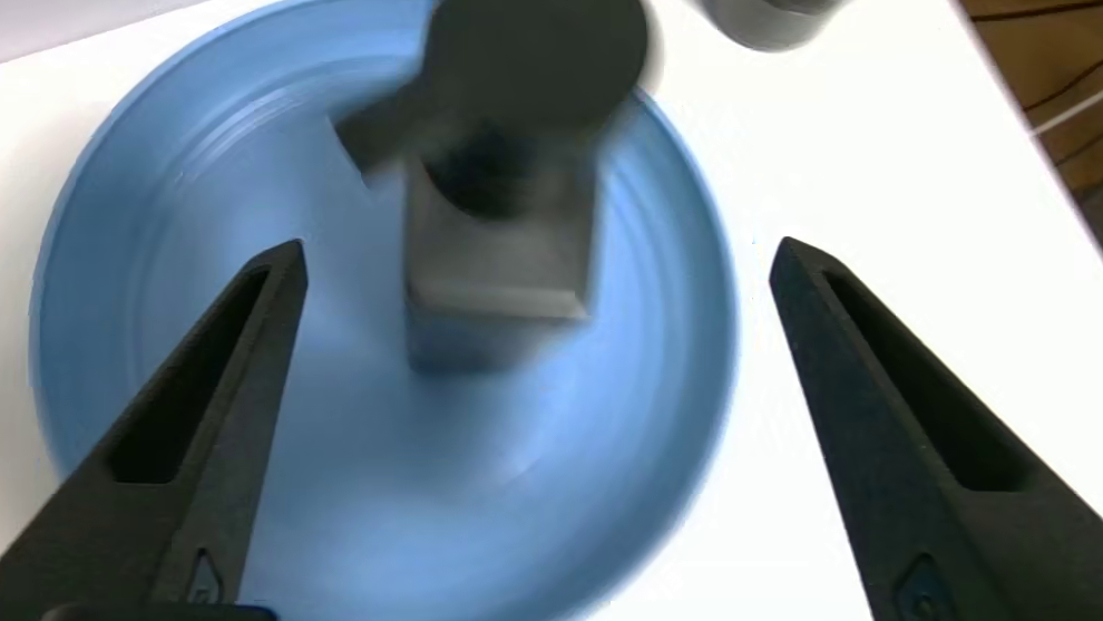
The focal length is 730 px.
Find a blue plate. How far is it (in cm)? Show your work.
Pixel: (475, 496)
Edge pixels: (131, 93), (659, 543)
Size in pixels = √((659 − 131)² + (543 − 93)²) = 694 px
True size ≈ 20.6 cm
Distance from the camera = focal length × true size ÷ size in pixels = 730 × 20.6 ÷ 694 = 21.7 cm
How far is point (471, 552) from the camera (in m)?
0.21
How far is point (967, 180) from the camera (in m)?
0.27
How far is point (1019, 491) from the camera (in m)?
0.07
